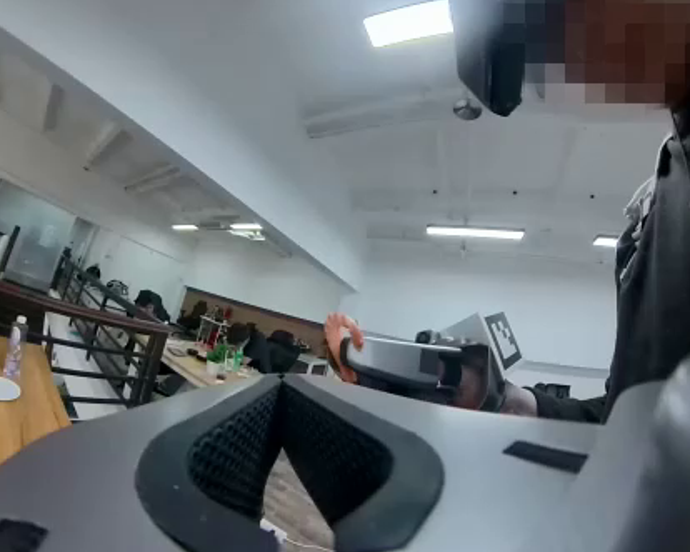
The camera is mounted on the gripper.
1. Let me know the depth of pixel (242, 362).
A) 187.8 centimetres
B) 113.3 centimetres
A) 187.8 centimetres
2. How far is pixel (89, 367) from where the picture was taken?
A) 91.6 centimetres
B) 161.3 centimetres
B) 161.3 centimetres
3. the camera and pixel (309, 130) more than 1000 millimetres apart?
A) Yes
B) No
A) Yes
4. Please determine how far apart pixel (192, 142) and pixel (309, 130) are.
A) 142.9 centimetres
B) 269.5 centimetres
A) 142.9 centimetres
